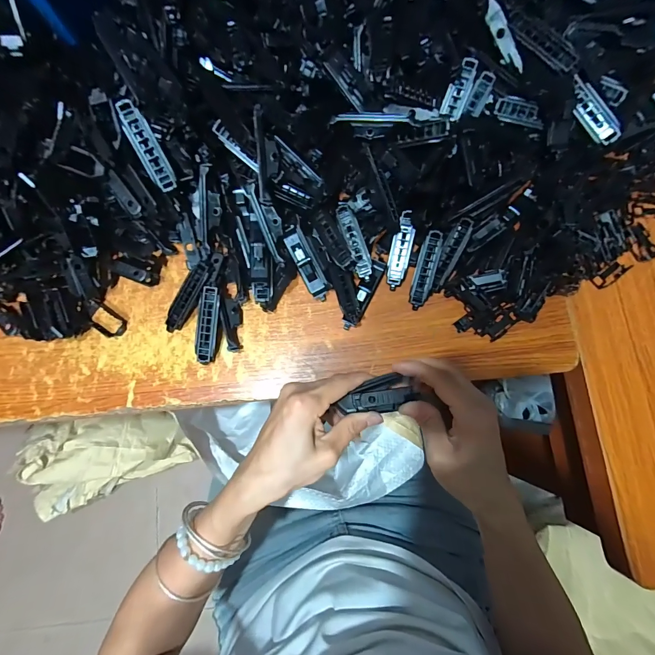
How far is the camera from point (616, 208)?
0.352m

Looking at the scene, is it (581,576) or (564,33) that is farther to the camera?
(581,576)

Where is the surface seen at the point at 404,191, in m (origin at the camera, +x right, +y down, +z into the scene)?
(0.072, -0.127, 0.319)

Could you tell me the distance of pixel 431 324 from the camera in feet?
1.142

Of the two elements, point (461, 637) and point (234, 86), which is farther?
point (234, 86)

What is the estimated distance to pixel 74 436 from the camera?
70.2 centimetres

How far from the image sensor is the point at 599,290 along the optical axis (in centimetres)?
35.1

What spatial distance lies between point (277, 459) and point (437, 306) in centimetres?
22.4

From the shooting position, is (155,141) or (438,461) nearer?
(438,461)

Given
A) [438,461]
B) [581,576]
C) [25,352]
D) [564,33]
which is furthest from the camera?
[581,576]

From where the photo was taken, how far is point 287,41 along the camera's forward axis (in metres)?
0.317

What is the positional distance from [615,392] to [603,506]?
0.112m

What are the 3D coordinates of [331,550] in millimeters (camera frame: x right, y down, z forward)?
(4, 233, 345)

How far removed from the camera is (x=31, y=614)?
0.797 m

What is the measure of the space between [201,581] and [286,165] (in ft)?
1.212

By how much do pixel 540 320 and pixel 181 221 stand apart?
0.370m

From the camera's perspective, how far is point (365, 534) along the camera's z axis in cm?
37.9

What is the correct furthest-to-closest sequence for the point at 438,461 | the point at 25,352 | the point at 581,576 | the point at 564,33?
the point at 581,576, the point at 25,352, the point at 564,33, the point at 438,461

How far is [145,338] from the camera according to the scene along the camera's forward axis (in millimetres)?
352

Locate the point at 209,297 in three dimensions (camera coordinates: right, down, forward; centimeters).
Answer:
(-11.7, -2.9, 33.4)

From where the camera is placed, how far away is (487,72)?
0.318m

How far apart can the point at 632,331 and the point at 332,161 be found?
34.8 centimetres

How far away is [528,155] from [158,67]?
1.130ft
